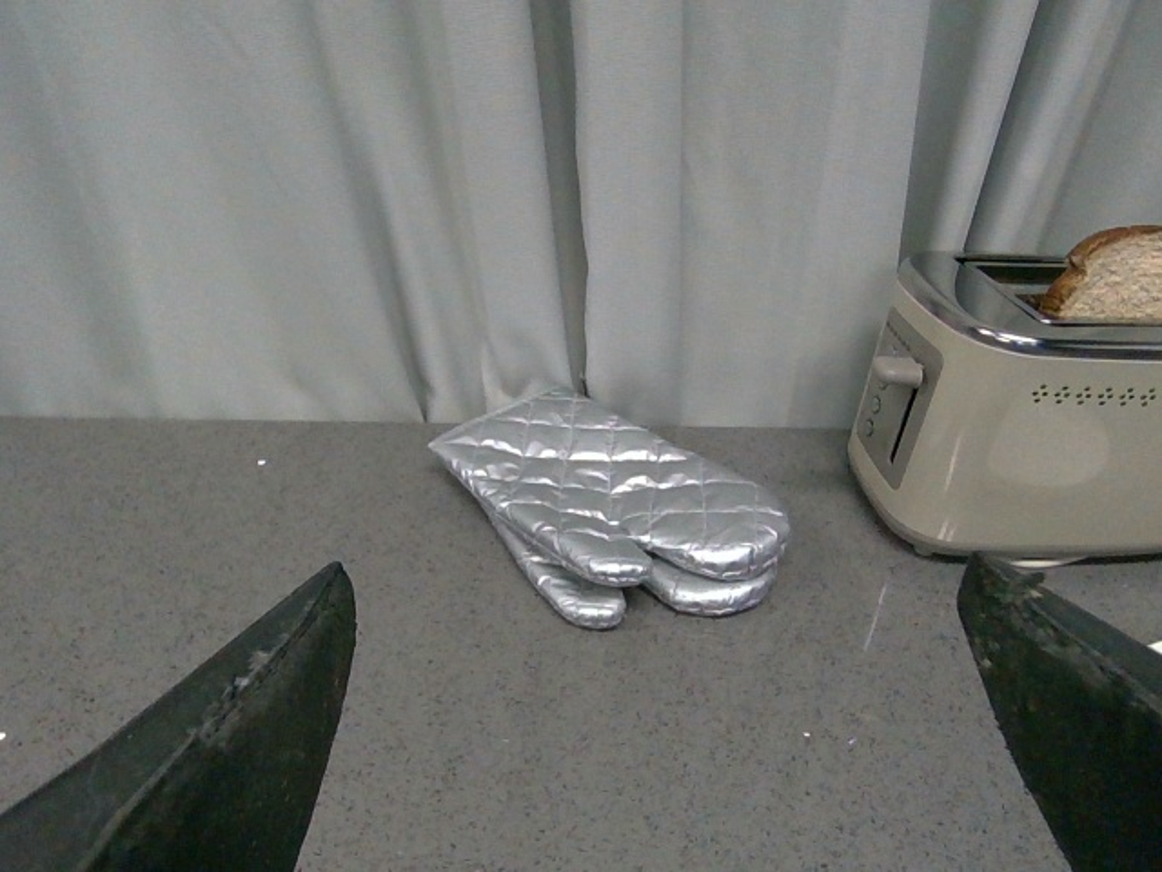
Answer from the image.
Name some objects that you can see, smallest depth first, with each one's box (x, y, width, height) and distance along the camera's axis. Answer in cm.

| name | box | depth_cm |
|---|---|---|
| beige toaster | [848, 253, 314, 308] | 46.1 |
| bread slice | [1039, 225, 123, 98] | 46.3 |
| silver quilted oven mitt | [430, 389, 360, 198] | 54.5 |
| white curtain | [0, 0, 1162, 427] | 56.4 |

